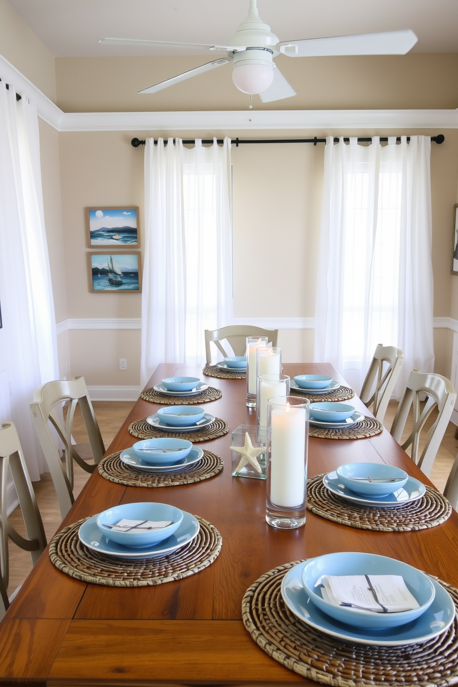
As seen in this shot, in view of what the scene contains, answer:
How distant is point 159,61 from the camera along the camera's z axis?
4906mm

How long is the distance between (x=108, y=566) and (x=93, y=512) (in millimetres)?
277

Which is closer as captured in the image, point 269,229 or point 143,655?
point 143,655

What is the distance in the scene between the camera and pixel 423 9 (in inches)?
159

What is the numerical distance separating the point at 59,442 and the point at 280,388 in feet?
8.94

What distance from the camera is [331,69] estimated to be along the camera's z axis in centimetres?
488

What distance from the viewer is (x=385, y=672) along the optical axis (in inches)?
30.5

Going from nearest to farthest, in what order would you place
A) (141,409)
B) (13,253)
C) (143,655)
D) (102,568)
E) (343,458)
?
1. (143,655)
2. (102,568)
3. (343,458)
4. (141,409)
5. (13,253)

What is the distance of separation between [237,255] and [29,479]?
3.85 meters

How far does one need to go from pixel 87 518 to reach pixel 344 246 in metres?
4.06

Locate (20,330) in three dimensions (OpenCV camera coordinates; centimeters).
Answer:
(-127, -8, 343)

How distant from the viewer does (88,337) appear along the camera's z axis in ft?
17.1

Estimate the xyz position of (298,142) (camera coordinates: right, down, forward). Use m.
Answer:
(0.61, -1.75, 4.90)

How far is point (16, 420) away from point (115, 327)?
199 centimetres

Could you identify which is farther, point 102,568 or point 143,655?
point 102,568

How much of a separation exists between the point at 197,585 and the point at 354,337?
14.0ft

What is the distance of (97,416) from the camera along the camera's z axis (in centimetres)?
483

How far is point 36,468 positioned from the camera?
347 cm

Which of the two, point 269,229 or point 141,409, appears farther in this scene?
point 269,229

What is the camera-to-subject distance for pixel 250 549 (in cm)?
114

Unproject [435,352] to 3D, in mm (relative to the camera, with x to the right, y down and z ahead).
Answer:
(1906, 83, 5199)

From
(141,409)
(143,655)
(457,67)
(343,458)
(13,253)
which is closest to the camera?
(143,655)

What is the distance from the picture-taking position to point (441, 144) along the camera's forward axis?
4910 millimetres
